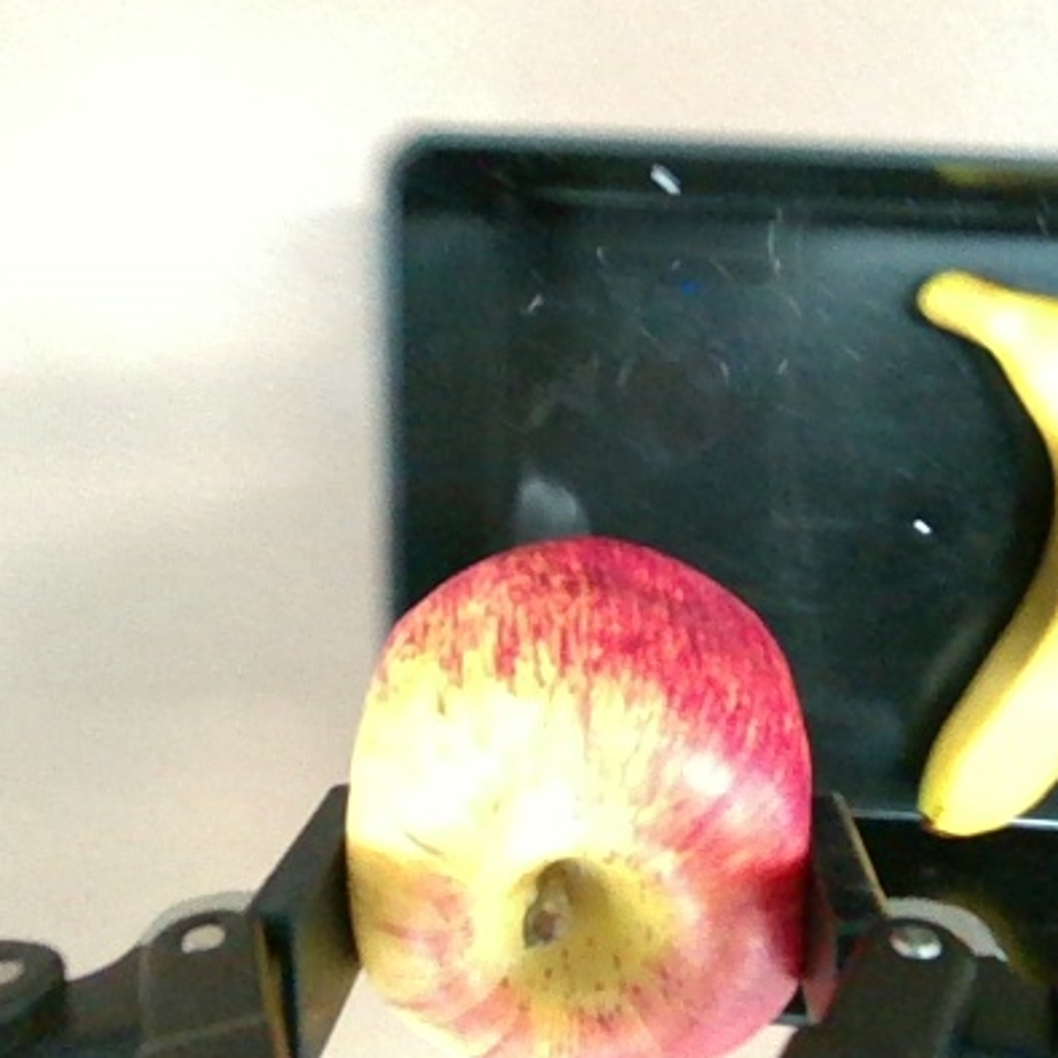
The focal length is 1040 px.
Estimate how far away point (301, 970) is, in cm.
12.5
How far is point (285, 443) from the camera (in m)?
0.37
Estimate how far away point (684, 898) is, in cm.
13.0
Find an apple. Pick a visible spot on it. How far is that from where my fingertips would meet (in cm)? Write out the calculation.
Where the fingertips would meet: at (583, 870), depth ~ 16.4 cm
Apple: at (579, 812), depth ~ 12.7 cm
Forward = object depth - fingertip depth = 12.7 - 16.4 = -3.7 cm
Right of the fingertips ~ 0.2 cm
Down from the fingertips ~ -2.1 cm
Straight-line distance = sqrt(forward**2 + right**2 + down**2) = sqrt((-3.7)**2 + 0.2**2 + (-2.1)**2) = 4.3 cm
